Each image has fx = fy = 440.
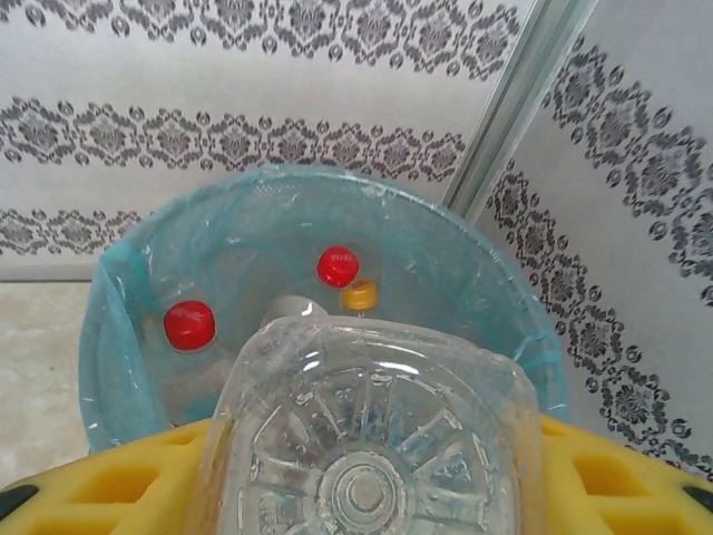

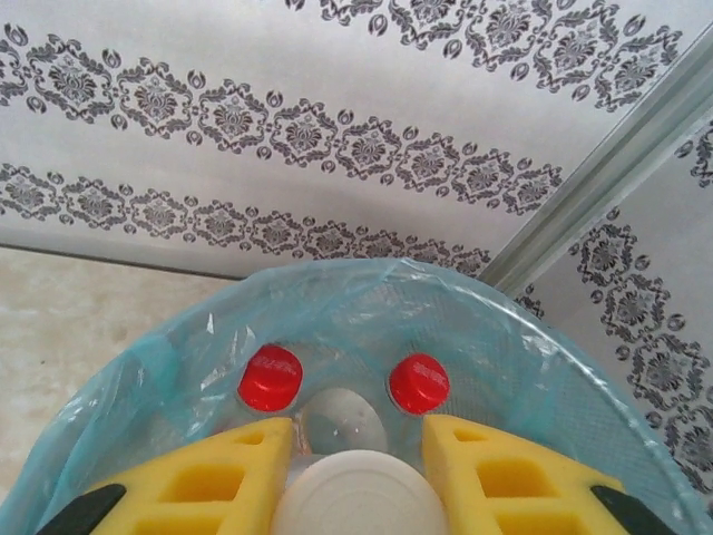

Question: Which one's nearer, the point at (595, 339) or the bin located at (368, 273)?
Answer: The closer one is the bin located at (368, 273).

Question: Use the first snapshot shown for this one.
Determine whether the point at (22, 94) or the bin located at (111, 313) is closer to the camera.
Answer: The bin located at (111, 313) is nearer.

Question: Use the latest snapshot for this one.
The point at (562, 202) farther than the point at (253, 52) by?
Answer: Roughly 4.7 in farther from the camera.

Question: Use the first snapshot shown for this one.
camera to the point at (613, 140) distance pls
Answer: About 13.9 in.

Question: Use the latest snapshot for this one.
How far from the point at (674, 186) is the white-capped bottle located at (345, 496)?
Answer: 16.1 in or so.

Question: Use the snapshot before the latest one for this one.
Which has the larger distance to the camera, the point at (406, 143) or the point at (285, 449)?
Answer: The point at (406, 143) is the farther one.

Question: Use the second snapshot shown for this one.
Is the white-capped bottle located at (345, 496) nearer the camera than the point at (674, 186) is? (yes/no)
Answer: yes

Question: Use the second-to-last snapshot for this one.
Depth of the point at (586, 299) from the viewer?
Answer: Somewhere near 15.3 in.

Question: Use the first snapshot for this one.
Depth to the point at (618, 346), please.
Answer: Approximately 14.0 in.

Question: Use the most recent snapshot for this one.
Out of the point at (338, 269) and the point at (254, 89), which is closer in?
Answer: Pretty sure it's the point at (338, 269).

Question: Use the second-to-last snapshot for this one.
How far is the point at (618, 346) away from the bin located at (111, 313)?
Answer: Somewhere around 14.4 in.

